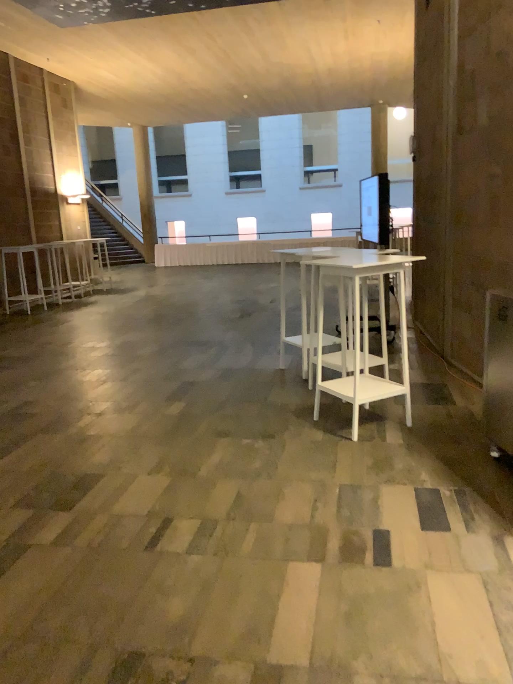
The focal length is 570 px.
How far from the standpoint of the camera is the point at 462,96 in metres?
4.70

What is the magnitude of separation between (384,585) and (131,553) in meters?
1.15

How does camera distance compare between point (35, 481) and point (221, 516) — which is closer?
point (221, 516)

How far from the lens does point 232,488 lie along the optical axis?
3207 millimetres

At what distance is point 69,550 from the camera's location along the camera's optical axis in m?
2.67

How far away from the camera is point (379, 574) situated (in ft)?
7.81

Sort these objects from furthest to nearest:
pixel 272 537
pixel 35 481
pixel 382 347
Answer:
pixel 382 347
pixel 35 481
pixel 272 537

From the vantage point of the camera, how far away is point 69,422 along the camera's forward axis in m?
4.36

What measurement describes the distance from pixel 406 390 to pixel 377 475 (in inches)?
34.3

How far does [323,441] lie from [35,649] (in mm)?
2218

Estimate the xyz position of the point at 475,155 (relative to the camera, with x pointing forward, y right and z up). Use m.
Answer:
(4.56, 1.77, 1.44)

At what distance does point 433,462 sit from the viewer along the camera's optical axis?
11.2 feet

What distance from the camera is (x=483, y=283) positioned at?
4.59m

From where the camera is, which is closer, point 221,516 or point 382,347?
point 221,516

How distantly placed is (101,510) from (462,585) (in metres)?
1.81

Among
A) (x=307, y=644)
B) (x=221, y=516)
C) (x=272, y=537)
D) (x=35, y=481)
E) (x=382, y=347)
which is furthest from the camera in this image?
(x=382, y=347)

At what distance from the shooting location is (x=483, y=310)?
179 inches

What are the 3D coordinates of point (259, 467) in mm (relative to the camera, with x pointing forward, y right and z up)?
(3465, 23, -812)

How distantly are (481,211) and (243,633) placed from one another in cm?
373

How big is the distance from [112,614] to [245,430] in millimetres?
1954

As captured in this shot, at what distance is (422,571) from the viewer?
2377 mm

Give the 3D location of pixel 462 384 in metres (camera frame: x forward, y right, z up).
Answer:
(4.82, 1.76, -0.43)

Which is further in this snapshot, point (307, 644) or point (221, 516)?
point (221, 516)
